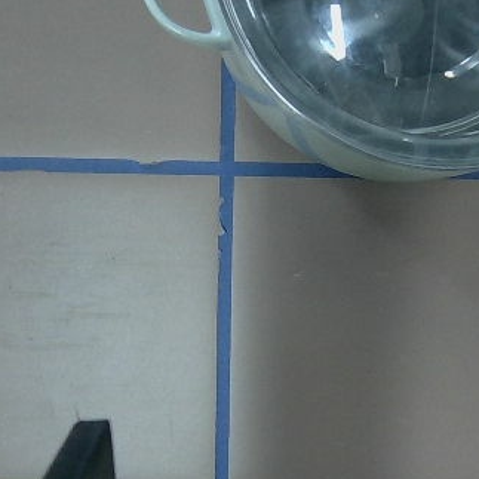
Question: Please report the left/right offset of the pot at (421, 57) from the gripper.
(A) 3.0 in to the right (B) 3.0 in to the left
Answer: A

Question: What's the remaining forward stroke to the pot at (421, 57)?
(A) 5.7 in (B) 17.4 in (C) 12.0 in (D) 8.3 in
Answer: C

